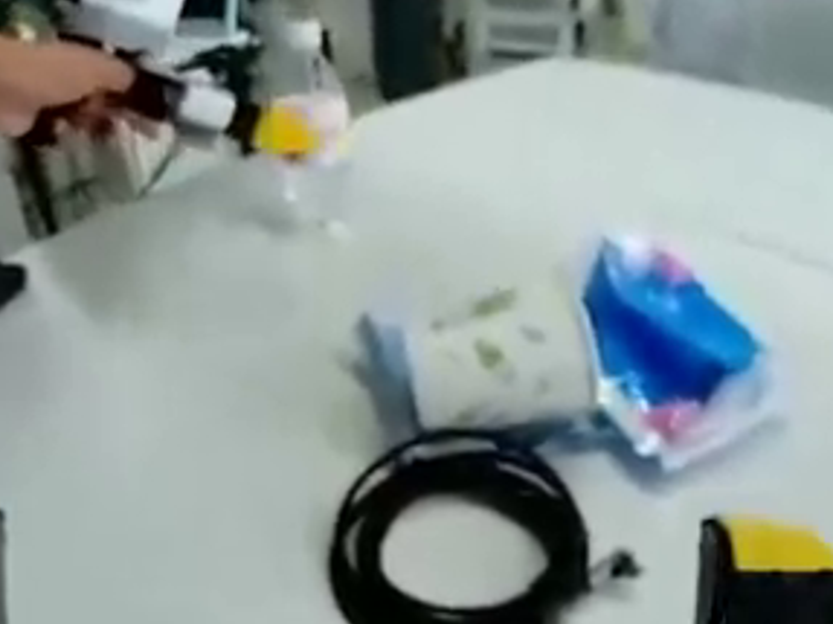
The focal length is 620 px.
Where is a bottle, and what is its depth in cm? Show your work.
Location: (297, 74)
Endpoints: (300, 21), (312, 226)
Span in pixels = sqrt((312 - 300)^2 + (226 - 21)^2) = 205 px
Physical span: about 17.1 cm
Distance from the camera = focal length * physical span / span in pixels = 620 * 17.1 / 205 = 51.7 cm
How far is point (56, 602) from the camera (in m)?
0.22
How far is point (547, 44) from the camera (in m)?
2.62
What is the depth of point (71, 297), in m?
0.48
